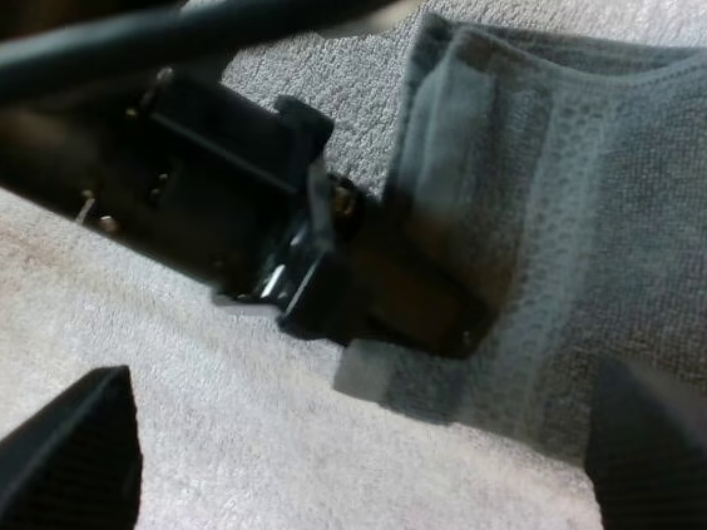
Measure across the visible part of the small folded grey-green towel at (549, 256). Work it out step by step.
Actual span ≈ 16.2 cm
Edges: (507, 438), (600, 39)
Apparent span = √((600 − 507)² + (438 − 39)²) = 410 px
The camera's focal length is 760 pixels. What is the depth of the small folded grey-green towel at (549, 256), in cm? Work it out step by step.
Distance = focal length × actual span ÷ apparent span = 760 × 16.2 ÷ 410 = 30.0 cm
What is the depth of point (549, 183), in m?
0.305
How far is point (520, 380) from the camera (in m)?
0.299
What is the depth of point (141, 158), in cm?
20.6
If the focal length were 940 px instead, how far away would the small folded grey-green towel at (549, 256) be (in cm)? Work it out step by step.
Distance = focal length × actual span ÷ apparent span = 940 × 16.2 ÷ 410 = 37.1 cm
